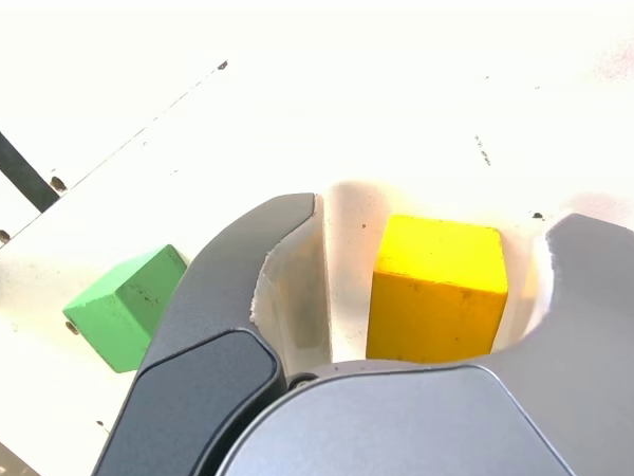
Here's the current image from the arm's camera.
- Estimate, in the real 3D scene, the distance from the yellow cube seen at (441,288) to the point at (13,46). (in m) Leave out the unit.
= 0.192
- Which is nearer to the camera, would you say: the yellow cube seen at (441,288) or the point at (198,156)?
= yellow cube seen at (441,288)
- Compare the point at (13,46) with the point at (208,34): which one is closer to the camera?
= point at (208,34)
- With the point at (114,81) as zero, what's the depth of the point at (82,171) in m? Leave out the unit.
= 0.028
